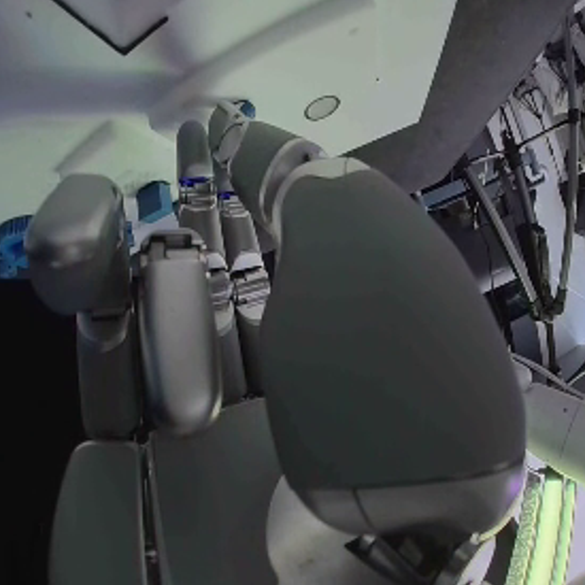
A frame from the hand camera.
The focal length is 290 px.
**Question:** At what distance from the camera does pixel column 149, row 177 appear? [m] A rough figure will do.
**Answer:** Pixel column 149, row 177 has a depth from the camera of 0.17 m.

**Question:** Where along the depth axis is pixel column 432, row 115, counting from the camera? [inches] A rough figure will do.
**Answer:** The distance between the lens and pixel column 432, row 115 is 9 in.

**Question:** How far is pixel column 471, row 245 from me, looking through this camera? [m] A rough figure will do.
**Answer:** The range from the camera to pixel column 471, row 245 is 1.36 m.

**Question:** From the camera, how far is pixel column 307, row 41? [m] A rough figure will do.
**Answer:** From the lens, pixel column 307, row 41 is about 0.10 m away.

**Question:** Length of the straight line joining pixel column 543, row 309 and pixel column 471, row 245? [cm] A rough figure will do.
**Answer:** Pixel column 471, row 245 lies at a distance from pixel column 543, row 309 of about 93 cm.

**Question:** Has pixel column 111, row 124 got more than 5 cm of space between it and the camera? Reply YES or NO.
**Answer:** YES

